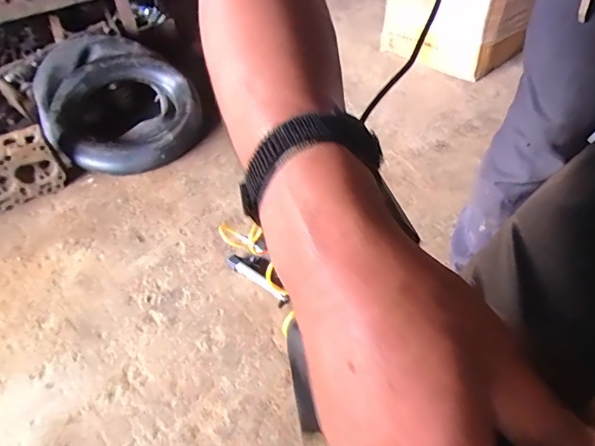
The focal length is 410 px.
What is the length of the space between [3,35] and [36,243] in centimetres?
114.8

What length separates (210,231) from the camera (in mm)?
1147

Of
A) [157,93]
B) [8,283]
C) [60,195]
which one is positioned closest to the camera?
[8,283]

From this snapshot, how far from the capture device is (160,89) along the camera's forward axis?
1458mm

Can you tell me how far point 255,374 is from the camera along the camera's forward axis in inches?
34.45

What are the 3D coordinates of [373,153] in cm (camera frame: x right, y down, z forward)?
(4.0, -3.6, 21.4)

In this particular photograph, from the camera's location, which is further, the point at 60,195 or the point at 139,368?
the point at 60,195

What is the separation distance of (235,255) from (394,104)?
0.82 meters

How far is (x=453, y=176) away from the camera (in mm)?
1255

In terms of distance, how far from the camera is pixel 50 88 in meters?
1.32

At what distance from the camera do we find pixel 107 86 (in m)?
1.35

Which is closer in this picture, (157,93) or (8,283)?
(8,283)

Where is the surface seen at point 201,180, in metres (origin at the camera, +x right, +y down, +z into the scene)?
(-0.300, -0.134, 1.291)

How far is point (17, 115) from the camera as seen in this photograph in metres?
1.61

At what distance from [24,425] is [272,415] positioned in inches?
19.77

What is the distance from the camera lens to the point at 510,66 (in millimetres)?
1530

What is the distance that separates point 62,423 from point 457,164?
1215 mm

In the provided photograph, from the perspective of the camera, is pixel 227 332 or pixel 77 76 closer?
pixel 227 332

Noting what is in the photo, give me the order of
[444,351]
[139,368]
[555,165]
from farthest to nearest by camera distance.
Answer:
[139,368]
[555,165]
[444,351]

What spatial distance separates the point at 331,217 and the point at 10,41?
7.337ft

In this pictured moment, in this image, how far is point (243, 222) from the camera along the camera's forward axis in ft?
3.84

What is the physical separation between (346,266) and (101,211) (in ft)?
4.00

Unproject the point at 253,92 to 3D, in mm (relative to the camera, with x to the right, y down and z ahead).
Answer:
(-24, -70, 220)
